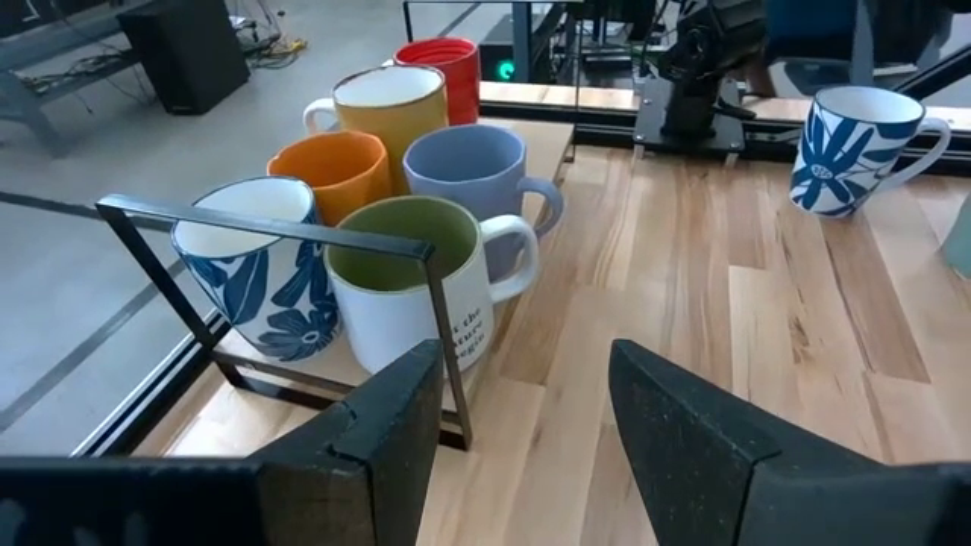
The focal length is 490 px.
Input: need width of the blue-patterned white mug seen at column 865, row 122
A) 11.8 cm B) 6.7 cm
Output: A
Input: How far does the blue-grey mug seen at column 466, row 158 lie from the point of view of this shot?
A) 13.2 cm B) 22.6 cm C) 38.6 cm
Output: C
